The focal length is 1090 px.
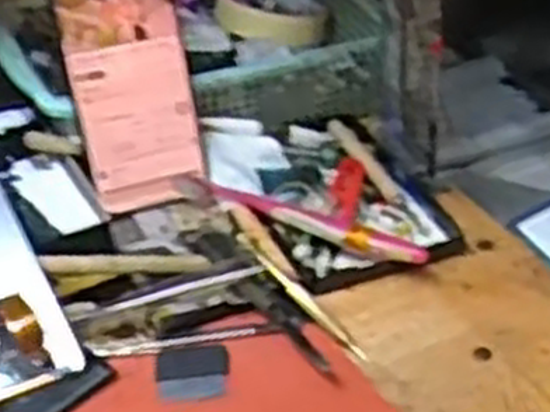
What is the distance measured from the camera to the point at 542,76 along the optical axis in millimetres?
1014

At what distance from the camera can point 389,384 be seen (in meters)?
0.577

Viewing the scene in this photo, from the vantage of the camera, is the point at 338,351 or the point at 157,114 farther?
the point at 157,114

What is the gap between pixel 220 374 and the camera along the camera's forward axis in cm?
58.7

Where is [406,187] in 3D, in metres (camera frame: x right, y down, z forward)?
(0.087, -0.013, 0.723)

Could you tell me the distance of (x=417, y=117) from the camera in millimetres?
711

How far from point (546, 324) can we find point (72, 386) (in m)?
0.261

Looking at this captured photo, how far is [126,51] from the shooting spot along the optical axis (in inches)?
27.04

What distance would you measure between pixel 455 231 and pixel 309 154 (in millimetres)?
127

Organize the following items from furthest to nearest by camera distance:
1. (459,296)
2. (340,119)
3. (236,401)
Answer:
1. (340,119)
2. (459,296)
3. (236,401)

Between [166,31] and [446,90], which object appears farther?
[446,90]

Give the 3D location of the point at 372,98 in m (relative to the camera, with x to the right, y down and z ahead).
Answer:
(0.071, -0.077, 0.789)

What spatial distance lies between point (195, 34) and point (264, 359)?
30.0cm

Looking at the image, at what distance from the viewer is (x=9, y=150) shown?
2.470 ft

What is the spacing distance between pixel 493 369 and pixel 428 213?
0.145 meters

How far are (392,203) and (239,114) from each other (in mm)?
127

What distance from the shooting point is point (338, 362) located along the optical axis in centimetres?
59.1

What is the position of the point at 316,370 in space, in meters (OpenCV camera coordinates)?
(0.022, 0.088, 0.583)

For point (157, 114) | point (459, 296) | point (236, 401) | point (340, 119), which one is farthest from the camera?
point (340, 119)

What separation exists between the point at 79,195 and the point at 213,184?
0.086 metres

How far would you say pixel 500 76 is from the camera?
38.57 inches

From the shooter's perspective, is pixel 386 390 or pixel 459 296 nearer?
pixel 386 390

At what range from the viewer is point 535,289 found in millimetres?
627
